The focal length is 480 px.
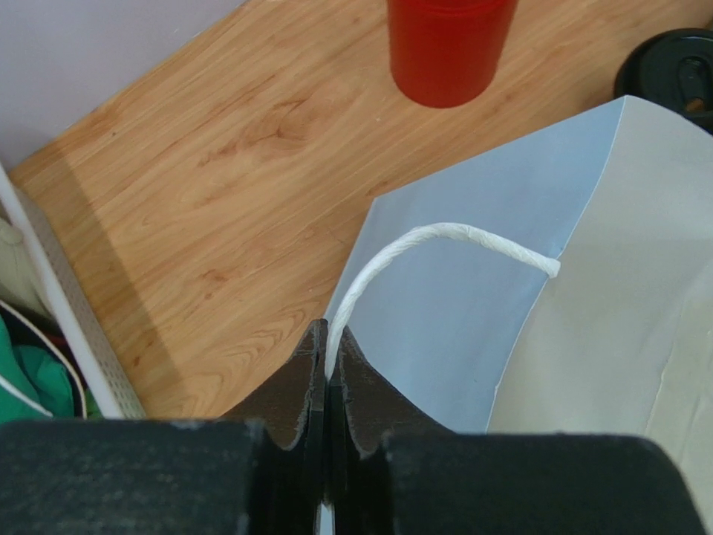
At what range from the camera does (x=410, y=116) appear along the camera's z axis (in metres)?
0.480

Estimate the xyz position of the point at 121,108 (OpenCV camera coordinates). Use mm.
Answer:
(-257, -174, 513)

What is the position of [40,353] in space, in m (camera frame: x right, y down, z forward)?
(-0.245, 0.066, 0.358)

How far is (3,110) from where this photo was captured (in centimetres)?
44.9

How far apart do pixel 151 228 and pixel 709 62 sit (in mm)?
491

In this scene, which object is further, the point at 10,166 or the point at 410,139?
the point at 10,166

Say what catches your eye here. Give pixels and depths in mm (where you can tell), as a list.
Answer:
- red cup (445, 45): 380 mm
- bag (630, 279)
- lid (697, 72): 353 mm

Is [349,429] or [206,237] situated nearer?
[349,429]

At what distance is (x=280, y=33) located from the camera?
50.9 centimetres

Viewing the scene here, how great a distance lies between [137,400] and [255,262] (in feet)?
0.581

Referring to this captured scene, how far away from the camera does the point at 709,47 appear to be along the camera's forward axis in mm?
354

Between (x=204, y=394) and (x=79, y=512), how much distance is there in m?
0.457

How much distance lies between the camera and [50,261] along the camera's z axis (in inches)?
16.12

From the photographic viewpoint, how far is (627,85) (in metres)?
0.364

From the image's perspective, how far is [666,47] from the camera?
35.7 centimetres

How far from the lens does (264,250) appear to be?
18.56 inches

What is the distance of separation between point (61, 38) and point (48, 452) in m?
0.517

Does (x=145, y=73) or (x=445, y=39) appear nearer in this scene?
(x=445, y=39)
